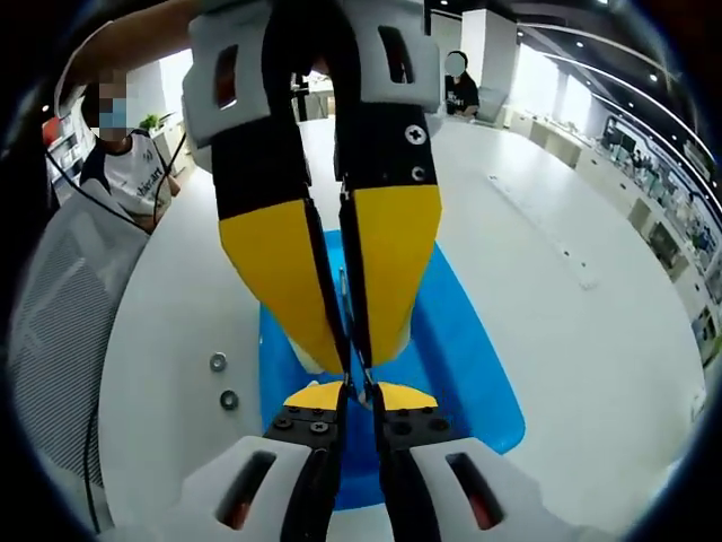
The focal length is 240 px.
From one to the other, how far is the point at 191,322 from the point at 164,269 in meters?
0.11

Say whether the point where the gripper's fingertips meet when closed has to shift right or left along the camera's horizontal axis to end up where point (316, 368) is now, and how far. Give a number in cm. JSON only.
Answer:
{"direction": "left", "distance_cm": 1.7}

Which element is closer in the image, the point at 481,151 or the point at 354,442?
the point at 354,442

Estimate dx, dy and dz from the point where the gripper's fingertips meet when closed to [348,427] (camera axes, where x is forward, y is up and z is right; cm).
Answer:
(0.3, -3.3, -1.4)

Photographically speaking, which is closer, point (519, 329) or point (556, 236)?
point (519, 329)

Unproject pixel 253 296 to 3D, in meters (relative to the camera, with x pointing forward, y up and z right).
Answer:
(0.196, -0.018, -0.098)

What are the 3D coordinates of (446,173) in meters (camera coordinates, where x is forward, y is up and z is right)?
(0.365, 0.175, 0.141)

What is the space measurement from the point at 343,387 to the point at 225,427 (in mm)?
108

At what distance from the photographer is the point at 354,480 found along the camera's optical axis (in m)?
0.10

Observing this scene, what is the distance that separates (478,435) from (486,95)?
95.94 inches

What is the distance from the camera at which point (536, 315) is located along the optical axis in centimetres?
18.2

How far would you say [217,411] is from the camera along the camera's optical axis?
128mm

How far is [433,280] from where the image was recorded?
0.16 metres

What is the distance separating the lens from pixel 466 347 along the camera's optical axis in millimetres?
128

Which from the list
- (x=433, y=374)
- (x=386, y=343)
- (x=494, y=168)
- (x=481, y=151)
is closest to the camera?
(x=386, y=343)

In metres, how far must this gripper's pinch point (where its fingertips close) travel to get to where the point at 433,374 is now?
0.05

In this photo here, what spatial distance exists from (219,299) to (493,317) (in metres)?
0.25

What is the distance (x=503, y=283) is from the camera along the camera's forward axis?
0.682ft

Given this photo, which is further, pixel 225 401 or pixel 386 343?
pixel 225 401

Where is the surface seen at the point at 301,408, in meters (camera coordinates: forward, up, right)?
(0.077, -0.049, -0.023)

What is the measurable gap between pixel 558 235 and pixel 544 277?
0.404 feet

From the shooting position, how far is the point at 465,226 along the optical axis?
26.5 centimetres

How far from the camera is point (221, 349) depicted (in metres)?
0.16

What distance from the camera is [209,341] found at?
0.16 m

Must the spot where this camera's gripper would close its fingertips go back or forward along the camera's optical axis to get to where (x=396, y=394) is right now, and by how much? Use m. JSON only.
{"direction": "back", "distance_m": 0.036}

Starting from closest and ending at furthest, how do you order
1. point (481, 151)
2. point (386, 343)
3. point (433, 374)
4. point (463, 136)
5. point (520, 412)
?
point (386, 343)
point (520, 412)
point (433, 374)
point (481, 151)
point (463, 136)

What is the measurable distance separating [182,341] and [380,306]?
202 millimetres
